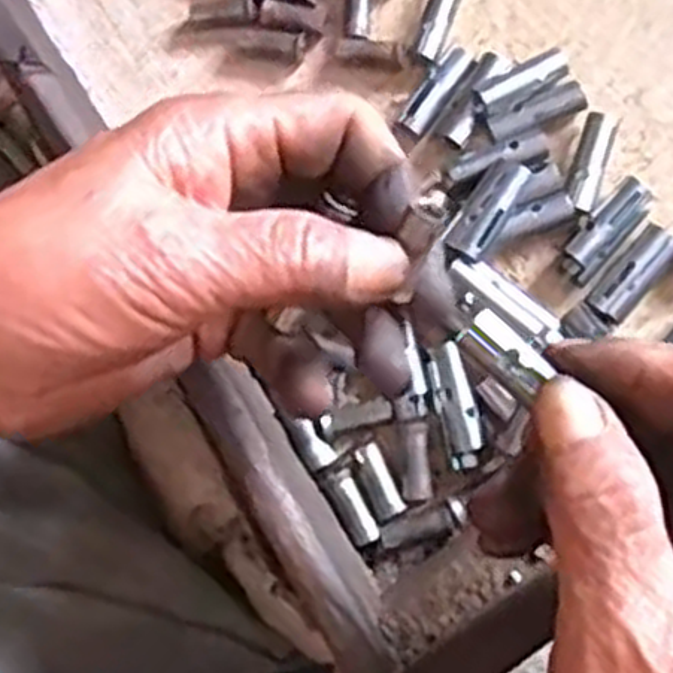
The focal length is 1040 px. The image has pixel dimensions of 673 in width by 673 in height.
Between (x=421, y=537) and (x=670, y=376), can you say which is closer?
(x=670, y=376)

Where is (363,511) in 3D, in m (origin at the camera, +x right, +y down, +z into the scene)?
(0.009, 0.057, 0.359)

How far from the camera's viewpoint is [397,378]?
10.37 inches

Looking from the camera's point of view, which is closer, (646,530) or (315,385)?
(646,530)

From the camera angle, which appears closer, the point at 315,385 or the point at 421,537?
the point at 315,385

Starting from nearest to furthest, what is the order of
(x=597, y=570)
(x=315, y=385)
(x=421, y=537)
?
(x=597, y=570)
(x=315, y=385)
(x=421, y=537)

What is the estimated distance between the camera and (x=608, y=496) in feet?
0.72

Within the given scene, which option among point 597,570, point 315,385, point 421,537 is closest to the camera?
point 597,570

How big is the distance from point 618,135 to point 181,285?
0.671 feet

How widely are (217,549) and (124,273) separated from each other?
19.5cm

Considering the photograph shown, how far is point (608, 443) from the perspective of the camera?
22.9cm

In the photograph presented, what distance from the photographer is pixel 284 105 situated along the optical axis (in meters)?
0.26

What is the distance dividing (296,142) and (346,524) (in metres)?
0.15

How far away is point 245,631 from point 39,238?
0.765 feet

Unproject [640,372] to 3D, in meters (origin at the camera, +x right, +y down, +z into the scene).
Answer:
(0.069, 0.008, 0.237)

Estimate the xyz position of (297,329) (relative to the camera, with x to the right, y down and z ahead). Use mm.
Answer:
(-10, -2, 282)

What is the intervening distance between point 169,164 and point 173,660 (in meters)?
0.24

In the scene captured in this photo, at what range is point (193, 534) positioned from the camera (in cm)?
39.5

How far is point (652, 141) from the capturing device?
370 mm

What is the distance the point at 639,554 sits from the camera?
21.9 centimetres

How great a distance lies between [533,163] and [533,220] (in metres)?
0.02

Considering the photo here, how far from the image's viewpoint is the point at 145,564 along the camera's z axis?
0.39m

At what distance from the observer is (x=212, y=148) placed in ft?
0.81
